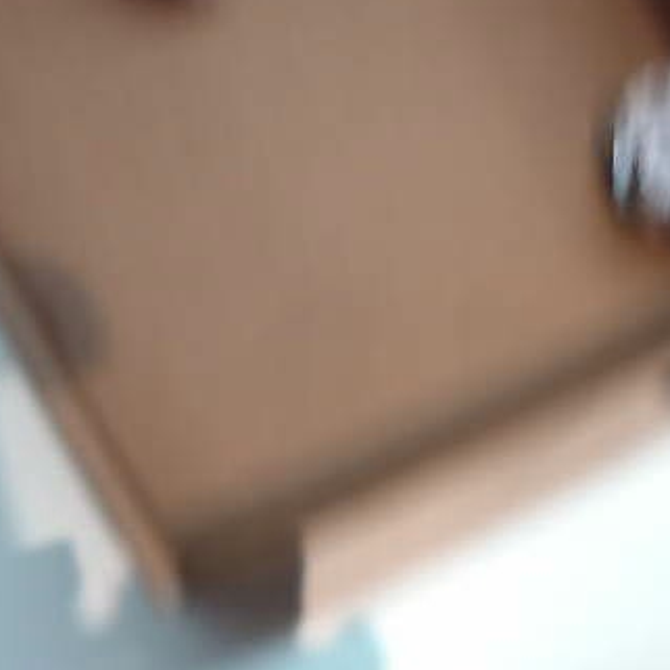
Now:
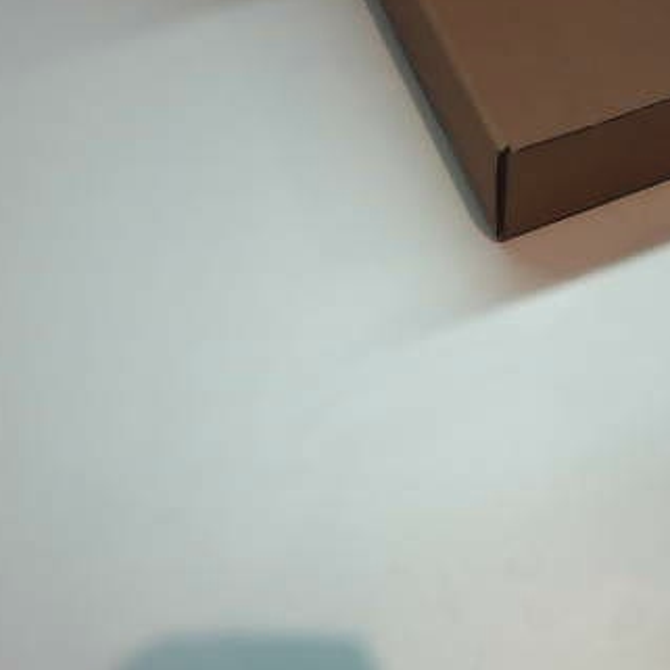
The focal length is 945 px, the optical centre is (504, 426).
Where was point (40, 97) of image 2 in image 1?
out of view
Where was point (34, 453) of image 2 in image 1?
out of view
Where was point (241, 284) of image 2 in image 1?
out of view
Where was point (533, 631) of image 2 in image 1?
out of view
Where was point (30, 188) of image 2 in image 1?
out of view
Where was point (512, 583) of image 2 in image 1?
out of view
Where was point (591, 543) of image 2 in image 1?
out of view
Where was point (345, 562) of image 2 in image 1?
out of view
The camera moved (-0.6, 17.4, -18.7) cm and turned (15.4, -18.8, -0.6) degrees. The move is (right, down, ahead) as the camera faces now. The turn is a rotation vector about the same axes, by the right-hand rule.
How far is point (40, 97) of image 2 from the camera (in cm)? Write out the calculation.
Match in image 1: out of view, so can't triangulate
Depth by eye ≈ 42.9 cm
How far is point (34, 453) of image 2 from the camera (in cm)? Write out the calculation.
Match in image 1: out of view, so can't triangulate
Depth by eye ≈ 37.2 cm
